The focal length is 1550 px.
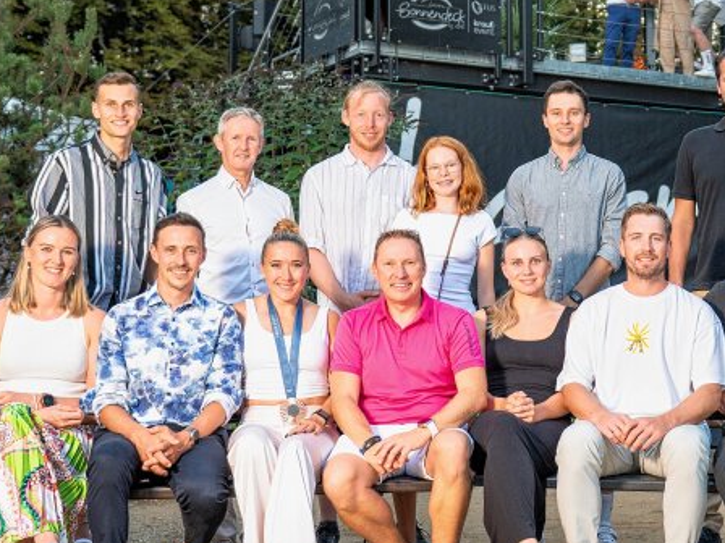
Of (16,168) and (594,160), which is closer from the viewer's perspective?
(594,160)

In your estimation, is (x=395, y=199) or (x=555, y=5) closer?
(x=395, y=199)

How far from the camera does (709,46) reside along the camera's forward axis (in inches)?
579

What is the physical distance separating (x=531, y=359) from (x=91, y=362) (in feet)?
5.27

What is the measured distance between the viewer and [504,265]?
5.86m

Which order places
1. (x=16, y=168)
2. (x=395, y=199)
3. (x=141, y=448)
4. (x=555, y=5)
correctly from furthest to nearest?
(x=555, y=5), (x=16, y=168), (x=395, y=199), (x=141, y=448)

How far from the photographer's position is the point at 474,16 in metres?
12.4

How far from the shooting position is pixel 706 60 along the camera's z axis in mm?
14437

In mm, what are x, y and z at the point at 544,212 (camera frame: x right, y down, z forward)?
(756, -246, 6405)

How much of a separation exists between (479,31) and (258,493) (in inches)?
300

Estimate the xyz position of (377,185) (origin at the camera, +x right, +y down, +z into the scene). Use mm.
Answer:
(66, -361, 6476)

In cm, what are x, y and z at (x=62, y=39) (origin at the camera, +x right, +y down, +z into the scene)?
(-185, -145, 992)

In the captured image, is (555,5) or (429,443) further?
(555,5)

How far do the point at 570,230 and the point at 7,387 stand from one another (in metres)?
2.28

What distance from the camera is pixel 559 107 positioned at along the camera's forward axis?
6247 mm

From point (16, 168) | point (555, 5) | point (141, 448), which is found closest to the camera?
point (141, 448)

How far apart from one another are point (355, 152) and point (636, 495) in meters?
3.59

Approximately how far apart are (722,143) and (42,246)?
2.67 m

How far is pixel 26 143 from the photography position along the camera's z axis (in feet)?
32.0

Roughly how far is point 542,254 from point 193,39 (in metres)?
18.5

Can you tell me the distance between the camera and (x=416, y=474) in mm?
5513

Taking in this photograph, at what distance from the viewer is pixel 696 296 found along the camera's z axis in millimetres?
5678

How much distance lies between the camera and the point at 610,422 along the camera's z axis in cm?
537
